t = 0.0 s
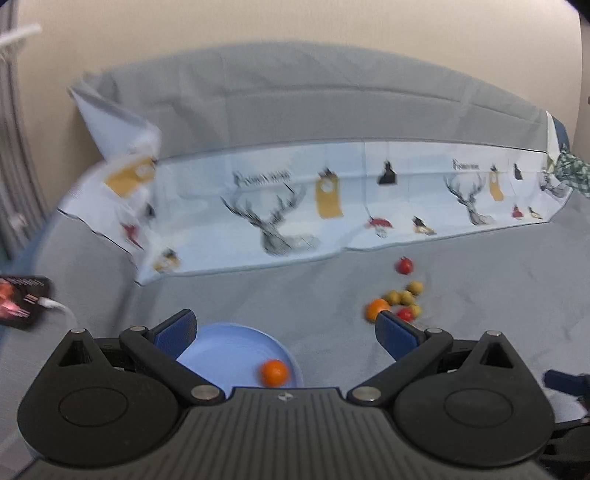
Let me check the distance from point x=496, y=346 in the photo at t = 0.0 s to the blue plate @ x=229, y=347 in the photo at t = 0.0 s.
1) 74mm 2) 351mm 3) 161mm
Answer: 2
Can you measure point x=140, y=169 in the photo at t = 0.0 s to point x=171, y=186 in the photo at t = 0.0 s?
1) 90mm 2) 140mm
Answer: 1
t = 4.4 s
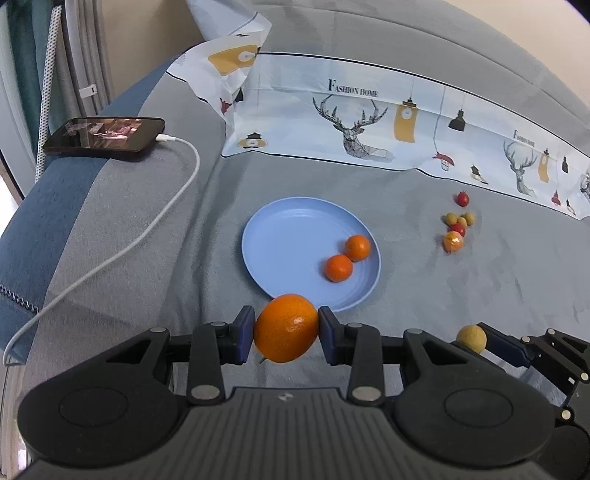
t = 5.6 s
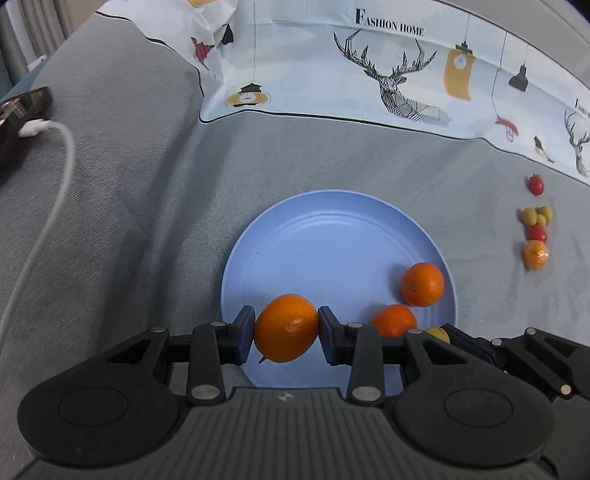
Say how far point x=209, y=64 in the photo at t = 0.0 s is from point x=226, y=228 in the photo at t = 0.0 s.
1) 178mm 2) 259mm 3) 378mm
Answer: 3
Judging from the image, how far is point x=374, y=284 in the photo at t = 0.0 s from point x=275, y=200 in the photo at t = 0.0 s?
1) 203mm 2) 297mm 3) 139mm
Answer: 2
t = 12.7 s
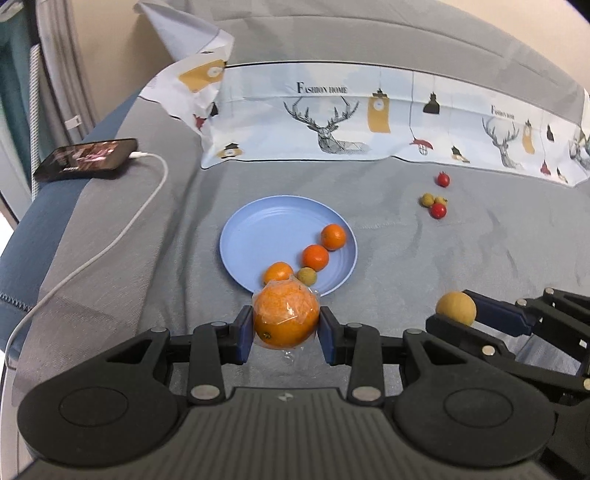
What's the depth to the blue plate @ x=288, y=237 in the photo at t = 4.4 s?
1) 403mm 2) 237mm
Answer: 1
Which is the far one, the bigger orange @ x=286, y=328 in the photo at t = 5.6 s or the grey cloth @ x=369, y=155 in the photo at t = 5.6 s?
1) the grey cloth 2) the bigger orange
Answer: 1
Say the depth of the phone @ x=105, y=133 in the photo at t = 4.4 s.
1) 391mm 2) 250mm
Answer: 2
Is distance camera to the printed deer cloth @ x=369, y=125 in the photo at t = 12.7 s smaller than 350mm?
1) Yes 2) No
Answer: 2
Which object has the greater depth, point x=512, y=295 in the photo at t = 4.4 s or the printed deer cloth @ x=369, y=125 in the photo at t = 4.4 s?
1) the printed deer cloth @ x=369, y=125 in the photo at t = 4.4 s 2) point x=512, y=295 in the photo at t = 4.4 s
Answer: 1
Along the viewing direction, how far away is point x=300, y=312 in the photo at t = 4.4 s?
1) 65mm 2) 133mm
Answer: 2
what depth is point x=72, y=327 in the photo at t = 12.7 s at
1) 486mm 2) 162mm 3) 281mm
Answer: 2
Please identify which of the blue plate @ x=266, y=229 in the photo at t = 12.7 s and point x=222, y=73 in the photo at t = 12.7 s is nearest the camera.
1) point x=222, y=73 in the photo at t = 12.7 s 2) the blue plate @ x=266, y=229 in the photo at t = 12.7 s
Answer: 2
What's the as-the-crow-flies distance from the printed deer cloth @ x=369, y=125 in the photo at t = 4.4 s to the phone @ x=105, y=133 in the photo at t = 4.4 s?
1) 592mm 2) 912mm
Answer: 1
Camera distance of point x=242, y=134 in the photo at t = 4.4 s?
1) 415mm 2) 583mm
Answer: 2
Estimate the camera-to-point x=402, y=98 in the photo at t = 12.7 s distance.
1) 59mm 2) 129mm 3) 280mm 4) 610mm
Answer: 4
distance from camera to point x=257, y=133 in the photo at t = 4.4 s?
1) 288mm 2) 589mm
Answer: 2
